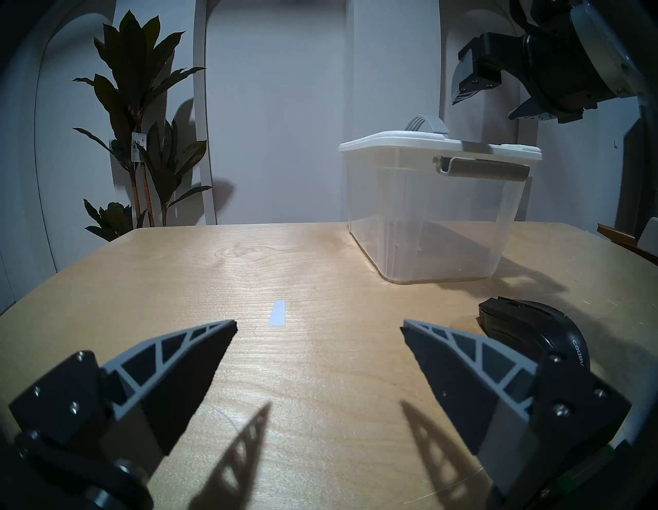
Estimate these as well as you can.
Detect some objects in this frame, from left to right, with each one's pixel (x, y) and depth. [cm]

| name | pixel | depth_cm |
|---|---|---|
| green potted plant | [133, 56] | 75.5 |
| light blue tape piece | [277, 318] | 23.9 |
| clear plastic storage box | [422, 206] | 26.4 |
| black computer mouse | [534, 330] | 16.3 |

